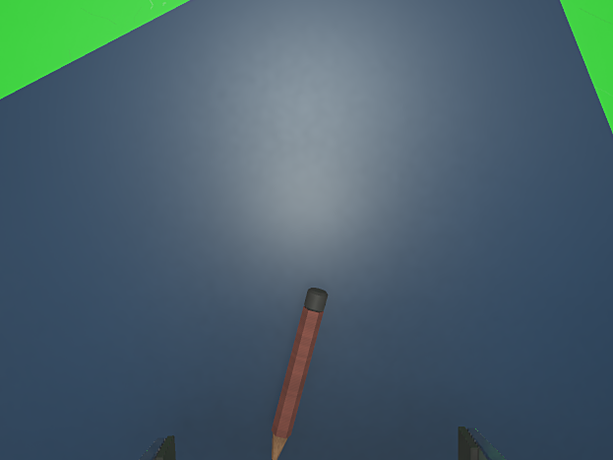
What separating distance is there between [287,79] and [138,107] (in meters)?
0.065

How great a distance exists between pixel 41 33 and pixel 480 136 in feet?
0.624

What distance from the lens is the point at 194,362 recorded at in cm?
23.4

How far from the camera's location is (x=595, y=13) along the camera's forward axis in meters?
0.212

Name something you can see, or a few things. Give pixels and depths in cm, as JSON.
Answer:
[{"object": "pencil", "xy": [297, 368], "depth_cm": 22.5}]

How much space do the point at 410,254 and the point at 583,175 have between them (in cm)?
8.2

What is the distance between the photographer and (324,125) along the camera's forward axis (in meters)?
0.219

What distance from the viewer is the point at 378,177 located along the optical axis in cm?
22.2

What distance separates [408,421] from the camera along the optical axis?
237 mm

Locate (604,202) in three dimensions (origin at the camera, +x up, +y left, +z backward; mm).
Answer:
(12, -131, -223)

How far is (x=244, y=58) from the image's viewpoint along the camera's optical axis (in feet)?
0.705

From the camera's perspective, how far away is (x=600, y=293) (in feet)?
0.749

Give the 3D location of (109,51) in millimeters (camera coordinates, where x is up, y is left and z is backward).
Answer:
(75, 83, -215)

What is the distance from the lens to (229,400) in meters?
0.236

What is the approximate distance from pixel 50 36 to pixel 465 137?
18.0 centimetres
